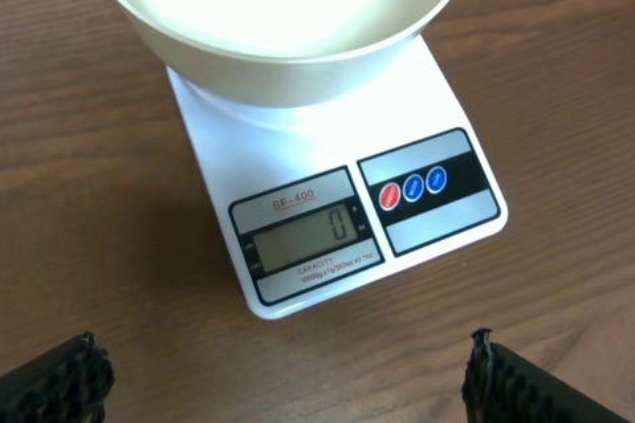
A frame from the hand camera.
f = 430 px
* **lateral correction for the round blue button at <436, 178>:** Right
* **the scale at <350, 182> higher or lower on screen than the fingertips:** Higher
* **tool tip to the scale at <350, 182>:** 5.8 inches
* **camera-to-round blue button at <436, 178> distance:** 9.3 inches
